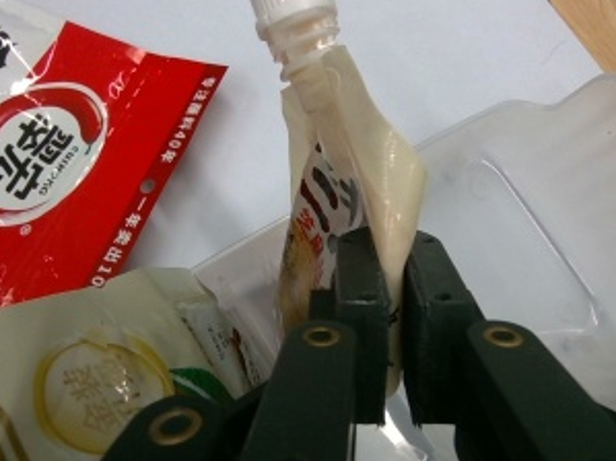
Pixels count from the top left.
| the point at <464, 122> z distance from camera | 0.215 m |
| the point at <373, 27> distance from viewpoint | 0.289 m |
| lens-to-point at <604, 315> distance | 0.240 m |
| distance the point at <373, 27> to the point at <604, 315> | 0.226 m |
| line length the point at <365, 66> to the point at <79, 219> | 0.184 m |
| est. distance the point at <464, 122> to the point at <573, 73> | 0.146 m |
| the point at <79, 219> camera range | 0.219 m |
